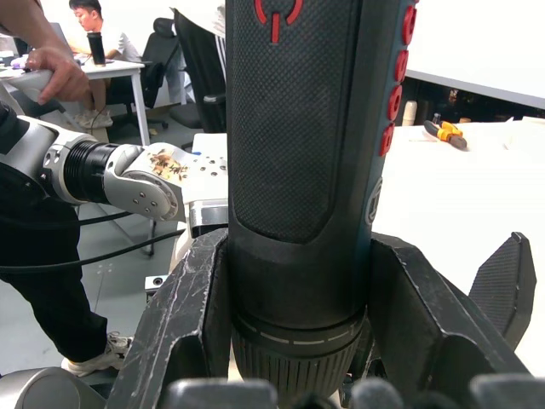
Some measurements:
Compute the depth of the spot at column 292, row 333 in camera coordinates. Give it in inches. Say it as you would aloud. Three inches.
Compute the depth of the spot at column 110, row 339 in camera coordinates. Give it in inches. Say it as you would aloud. Thirty-eight inches.
Compute the depth of the spot at column 364, row 197 in camera coordinates. Give it in inches. Say it as you would aloud. Three inches.
Compute the depth of the spot at column 370, row 238 in camera coordinates. Give it in inches. Say it as you would aloud. Three inches.
Compute the depth of the spot at column 41, row 174 in camera coordinates. Give it in inches. Say it as you would aloud. Eleven inches.
Compute the depth of the spot at column 197, row 256 in camera coordinates. Give it in inches. Say it as you would aloud. Three inches.
Can you tell how far the spot at column 324, row 299 is from the camera (inches)? Say it as you would aloud. Three inches.
Using depth, how far is the spot at column 364, row 197 from the spot at column 324, row 299 (inches)? Say it as you would aloud. One inch.
